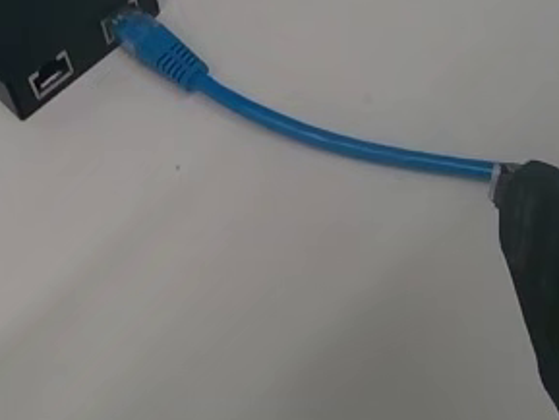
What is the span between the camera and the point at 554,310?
0.09 metres

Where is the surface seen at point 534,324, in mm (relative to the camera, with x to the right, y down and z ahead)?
(29, 13, 96)

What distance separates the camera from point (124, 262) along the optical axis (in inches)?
7.47

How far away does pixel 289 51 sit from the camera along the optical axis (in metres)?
0.22

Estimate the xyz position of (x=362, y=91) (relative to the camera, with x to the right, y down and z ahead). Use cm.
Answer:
(2.3, -3.3, 21.4)

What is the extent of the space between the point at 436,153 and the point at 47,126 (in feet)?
0.35

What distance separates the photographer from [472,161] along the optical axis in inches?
7.75

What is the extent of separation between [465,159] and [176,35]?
0.09 meters

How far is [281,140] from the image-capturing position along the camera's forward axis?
0.681 feet

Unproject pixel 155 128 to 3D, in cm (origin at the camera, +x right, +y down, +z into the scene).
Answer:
(-3.5, -2.3, 21.1)

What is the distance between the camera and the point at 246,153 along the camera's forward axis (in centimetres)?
20.6

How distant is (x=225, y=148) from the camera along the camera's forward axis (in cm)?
20.7

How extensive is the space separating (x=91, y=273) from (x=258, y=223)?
43 mm

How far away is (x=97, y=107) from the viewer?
0.21m

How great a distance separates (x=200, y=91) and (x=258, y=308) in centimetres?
7.0

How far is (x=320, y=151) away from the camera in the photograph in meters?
0.20
